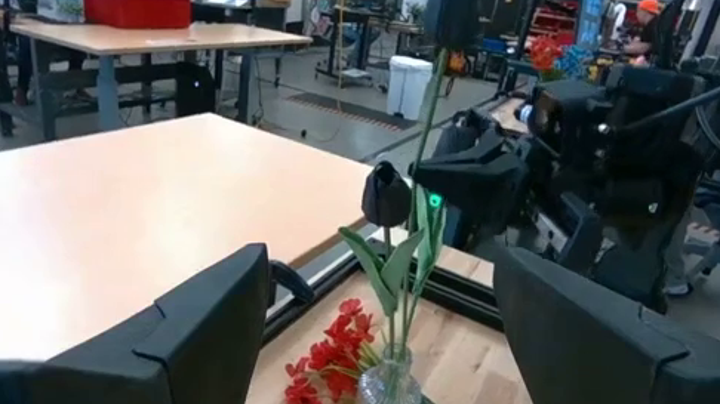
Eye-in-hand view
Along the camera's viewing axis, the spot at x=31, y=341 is 0.552 meters out.
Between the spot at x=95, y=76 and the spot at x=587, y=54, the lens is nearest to the spot at x=587, y=54.
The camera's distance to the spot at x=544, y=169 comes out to 0.361 meters.
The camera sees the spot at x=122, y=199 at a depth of 0.890 meters.
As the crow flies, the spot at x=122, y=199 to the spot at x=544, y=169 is 0.790 meters.
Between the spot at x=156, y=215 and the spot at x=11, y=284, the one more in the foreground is the spot at x=11, y=284.
